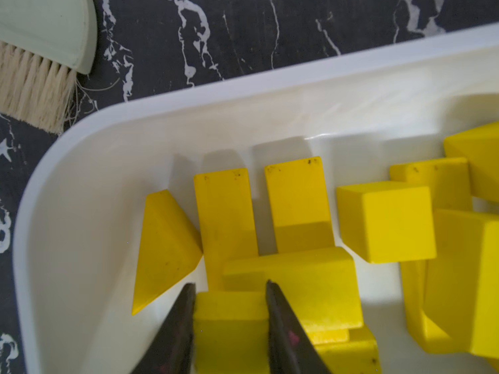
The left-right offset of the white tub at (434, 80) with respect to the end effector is 6.8 centimeters to the right.
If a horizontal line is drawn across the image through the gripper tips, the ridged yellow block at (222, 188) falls above it.
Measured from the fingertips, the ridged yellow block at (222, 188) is 4.7 centimeters away.
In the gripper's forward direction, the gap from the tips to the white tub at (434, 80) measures 1.8 centimeters.
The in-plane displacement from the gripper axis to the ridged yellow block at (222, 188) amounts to 0.5 centimeters to the left and 2.6 centimeters up.
